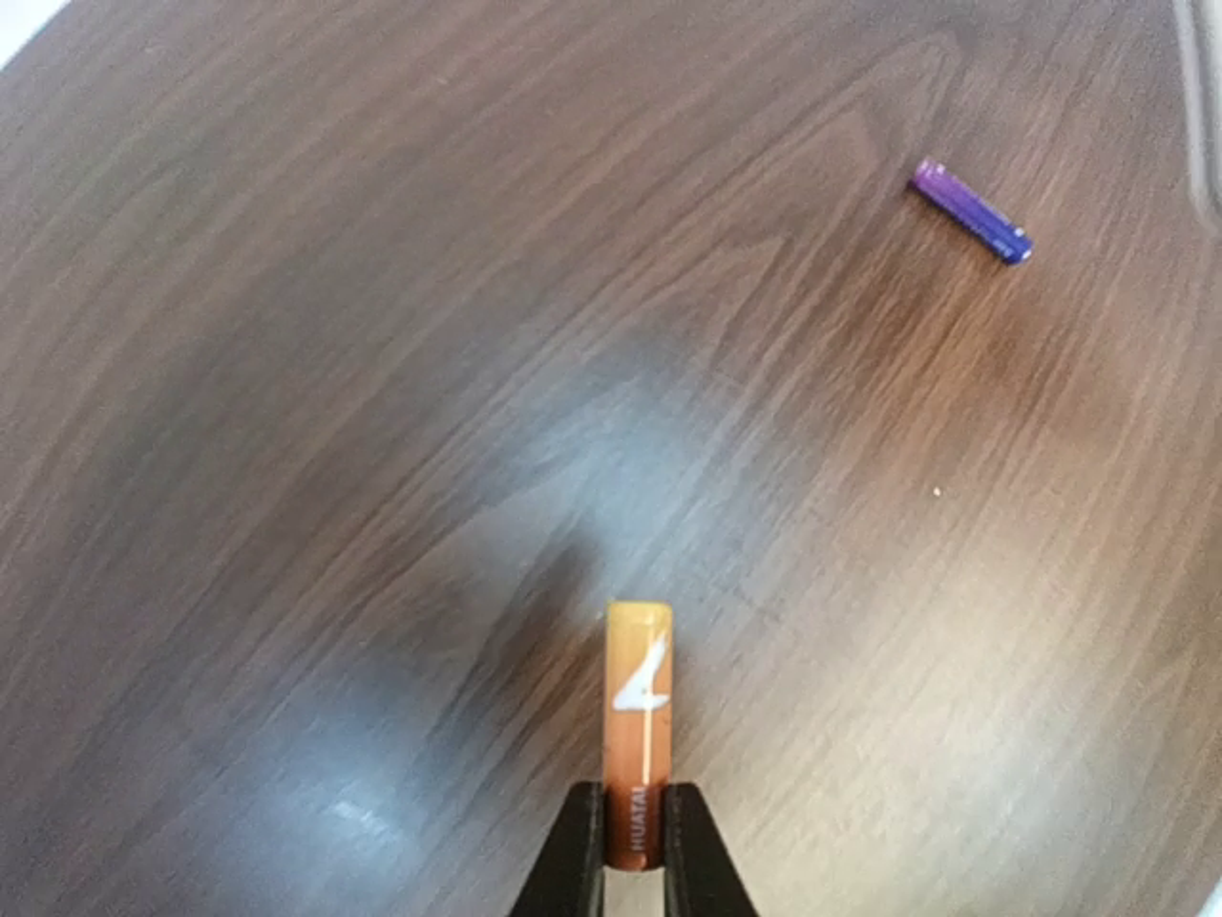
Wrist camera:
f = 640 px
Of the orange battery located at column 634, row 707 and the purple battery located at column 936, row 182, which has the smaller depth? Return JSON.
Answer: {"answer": "orange battery"}
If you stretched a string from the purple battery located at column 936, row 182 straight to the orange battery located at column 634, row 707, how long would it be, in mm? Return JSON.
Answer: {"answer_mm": 173}
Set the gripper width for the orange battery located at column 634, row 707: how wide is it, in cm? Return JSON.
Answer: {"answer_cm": 1.0}
